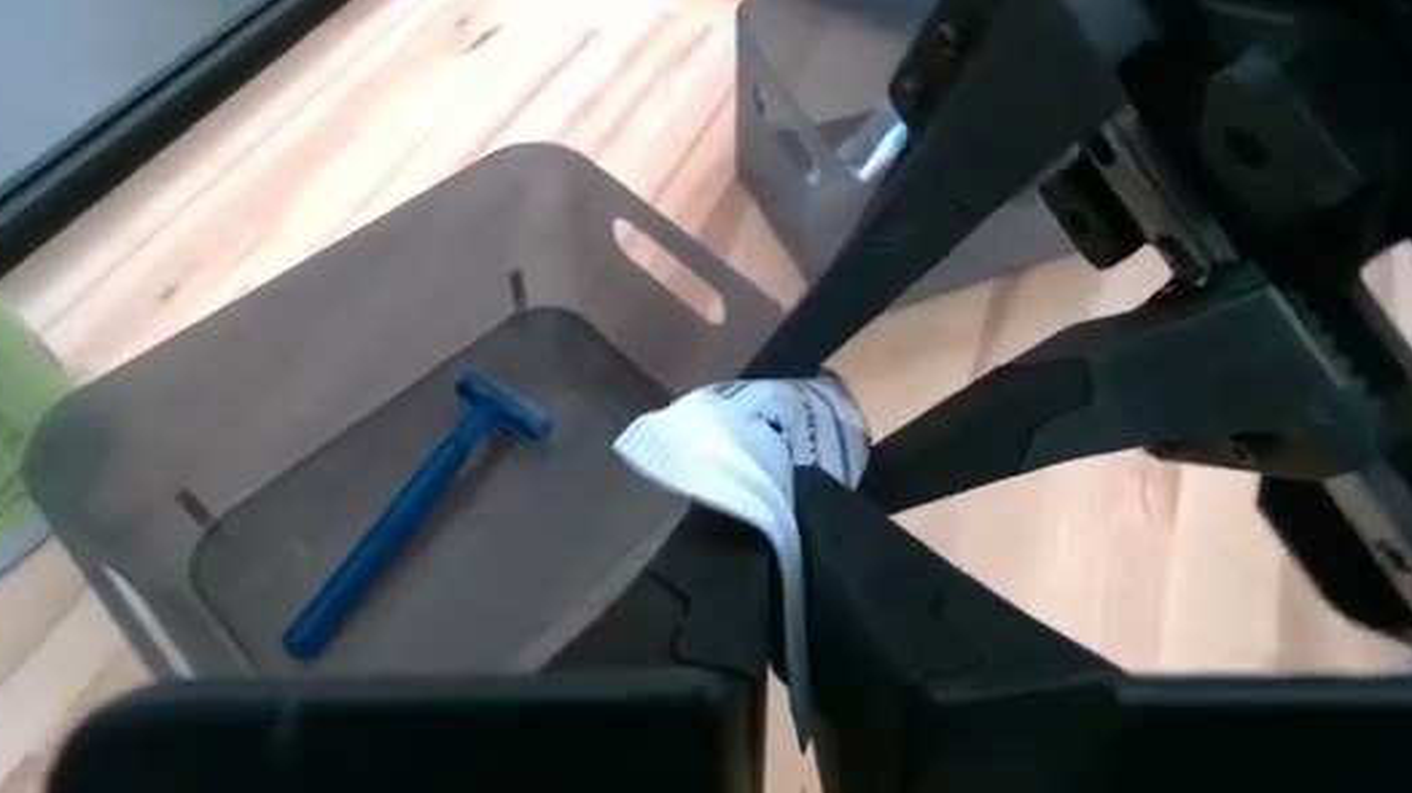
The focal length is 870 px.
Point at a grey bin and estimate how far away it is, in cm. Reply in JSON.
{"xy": [221, 461], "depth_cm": 29.5}
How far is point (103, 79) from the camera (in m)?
1.694
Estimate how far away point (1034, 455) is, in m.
0.131
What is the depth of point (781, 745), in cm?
28.3
